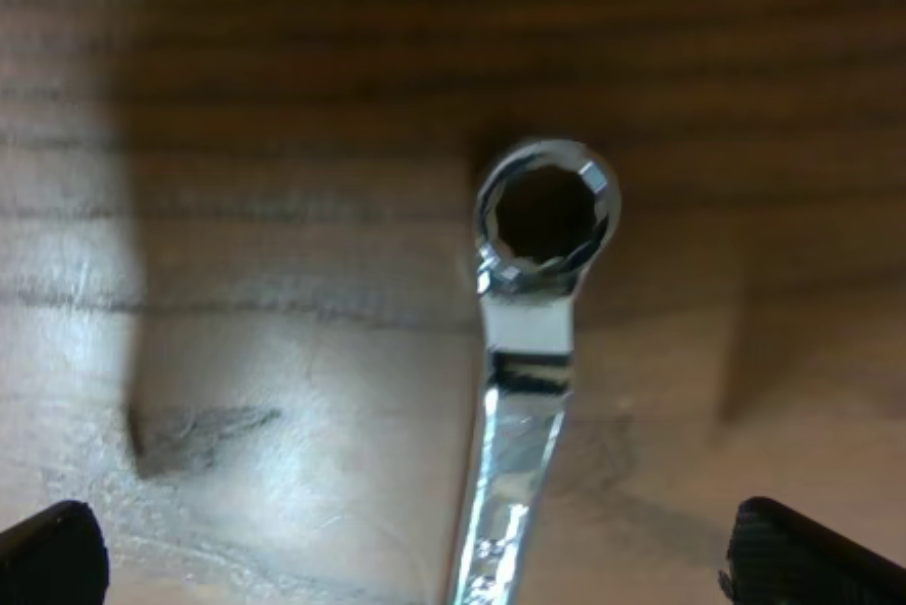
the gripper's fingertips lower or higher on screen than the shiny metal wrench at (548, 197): lower
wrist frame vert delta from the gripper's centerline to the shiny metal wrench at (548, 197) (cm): 5 up
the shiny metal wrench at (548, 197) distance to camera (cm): 9
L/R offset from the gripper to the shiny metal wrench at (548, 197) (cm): 2 to the right
